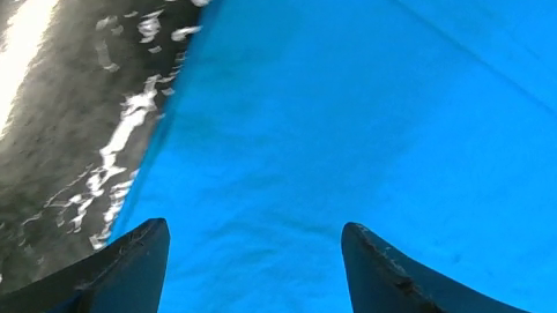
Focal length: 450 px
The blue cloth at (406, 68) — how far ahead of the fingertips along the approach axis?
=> Approx. 0.113m
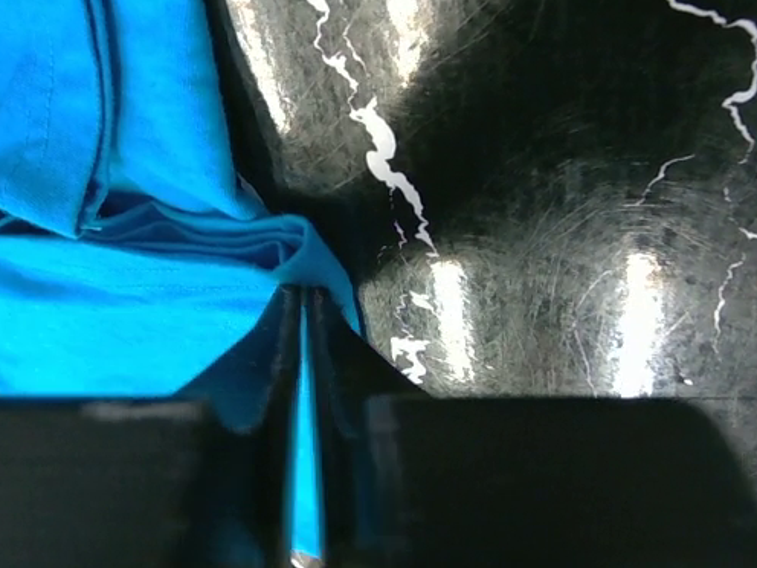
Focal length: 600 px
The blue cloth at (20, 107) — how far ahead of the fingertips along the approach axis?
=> Approx. 0.026m
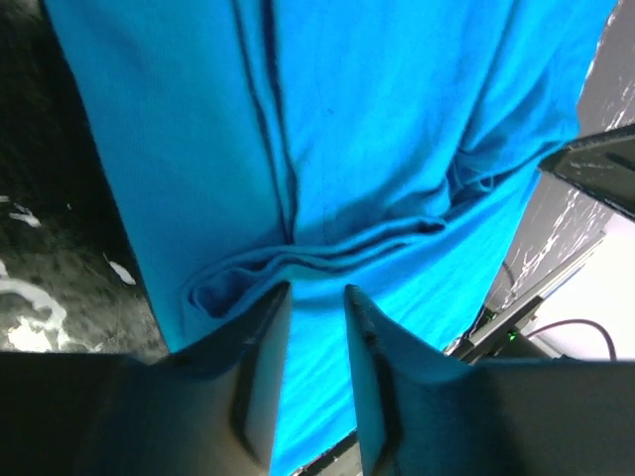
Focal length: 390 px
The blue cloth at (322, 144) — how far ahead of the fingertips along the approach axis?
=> Approx. 0.019m
